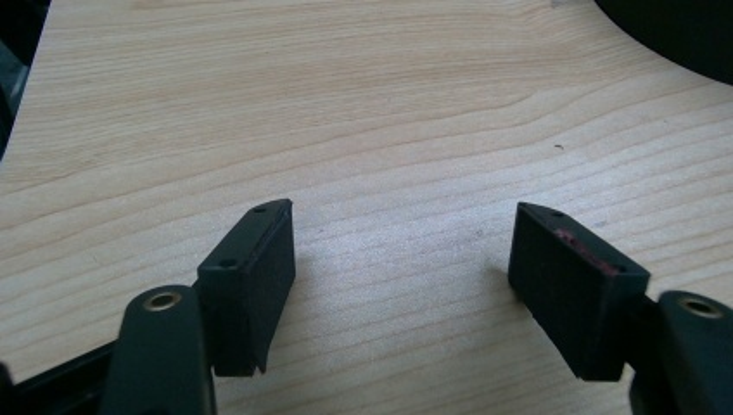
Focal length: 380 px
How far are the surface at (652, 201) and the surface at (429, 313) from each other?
83 millimeters
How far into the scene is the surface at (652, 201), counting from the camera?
119 millimeters
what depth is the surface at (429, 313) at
102 millimeters
